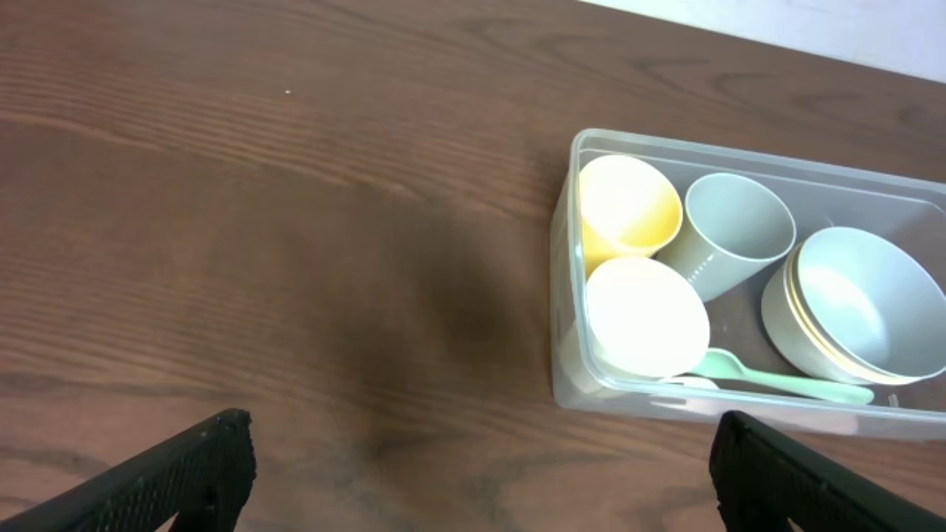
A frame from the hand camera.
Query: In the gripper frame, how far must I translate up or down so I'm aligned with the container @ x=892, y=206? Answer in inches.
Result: down: 1.9
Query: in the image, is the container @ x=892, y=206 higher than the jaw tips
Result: yes
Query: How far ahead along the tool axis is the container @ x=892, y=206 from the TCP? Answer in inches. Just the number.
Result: 11.3
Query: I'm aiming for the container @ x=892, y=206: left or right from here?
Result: right
